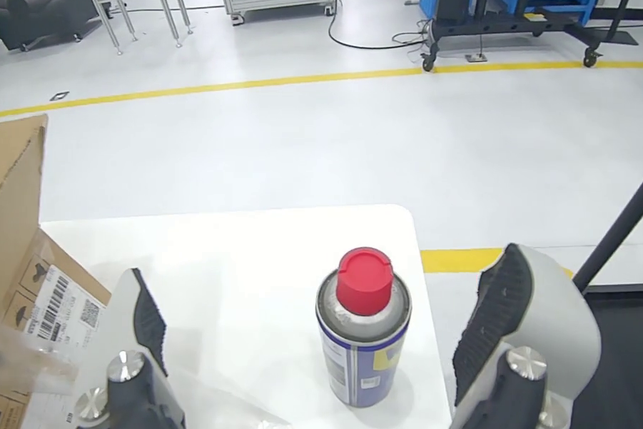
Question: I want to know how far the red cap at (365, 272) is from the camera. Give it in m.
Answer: Roughly 0.199 metres.

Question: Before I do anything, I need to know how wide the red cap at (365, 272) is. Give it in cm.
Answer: Somewhere near 3.1 centimetres.

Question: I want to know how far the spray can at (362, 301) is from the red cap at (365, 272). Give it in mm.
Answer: Looks like 17 millimetres.

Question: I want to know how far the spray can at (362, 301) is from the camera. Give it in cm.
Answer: 20.0 centimetres from the camera.

